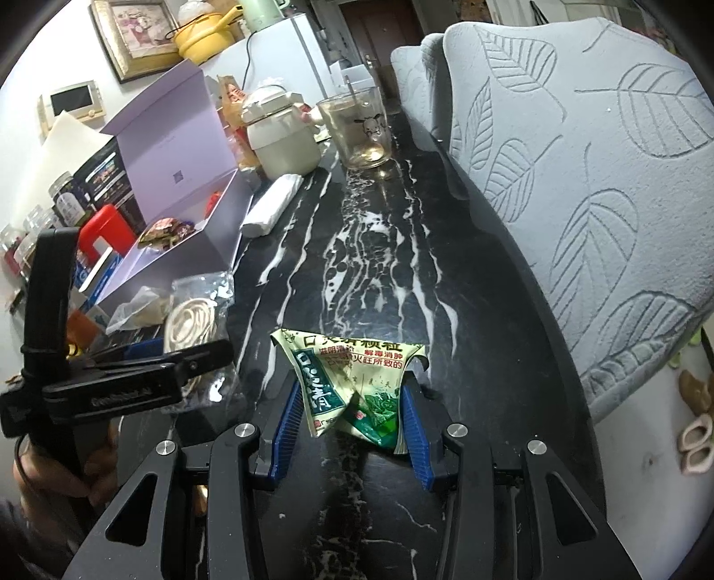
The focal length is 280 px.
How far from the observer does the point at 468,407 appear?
12.2 centimetres

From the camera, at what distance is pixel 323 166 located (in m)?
0.408

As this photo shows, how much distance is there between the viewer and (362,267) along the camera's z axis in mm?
214

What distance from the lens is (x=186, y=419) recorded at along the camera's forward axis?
0.168 meters

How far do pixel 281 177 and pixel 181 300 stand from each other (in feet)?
0.805

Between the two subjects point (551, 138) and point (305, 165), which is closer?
point (551, 138)

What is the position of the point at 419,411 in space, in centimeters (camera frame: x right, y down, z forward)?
(2.2, 3.5, 8.3)

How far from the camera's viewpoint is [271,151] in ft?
1.154

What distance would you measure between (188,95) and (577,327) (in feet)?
2.039

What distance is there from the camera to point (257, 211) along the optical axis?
310 millimetres

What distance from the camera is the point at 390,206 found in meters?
0.262

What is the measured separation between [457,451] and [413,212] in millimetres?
221

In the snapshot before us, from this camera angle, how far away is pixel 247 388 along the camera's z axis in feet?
0.562

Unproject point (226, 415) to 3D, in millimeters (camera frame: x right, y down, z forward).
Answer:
(-84, 75, 161)

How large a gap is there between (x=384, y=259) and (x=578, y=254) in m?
0.161

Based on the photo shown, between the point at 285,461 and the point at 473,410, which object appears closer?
the point at 285,461

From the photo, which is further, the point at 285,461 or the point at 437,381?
the point at 437,381

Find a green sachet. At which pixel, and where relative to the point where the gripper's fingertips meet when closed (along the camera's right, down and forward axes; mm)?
[352,384], offset (0, -4, -20)
